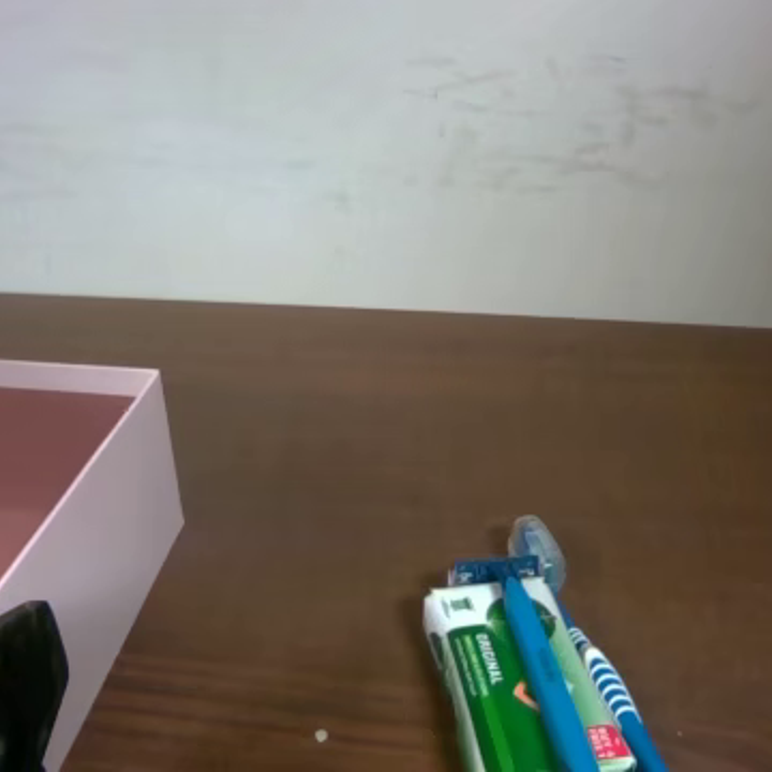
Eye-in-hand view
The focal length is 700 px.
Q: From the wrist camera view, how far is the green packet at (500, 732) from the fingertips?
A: around 17.1 centimeters
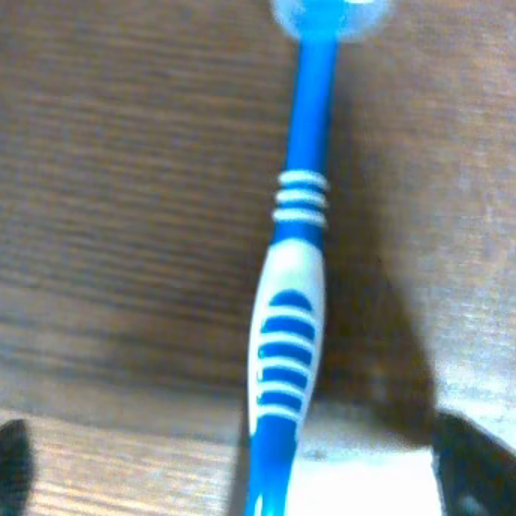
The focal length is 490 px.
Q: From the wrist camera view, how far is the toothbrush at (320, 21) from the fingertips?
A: around 8.5 centimeters
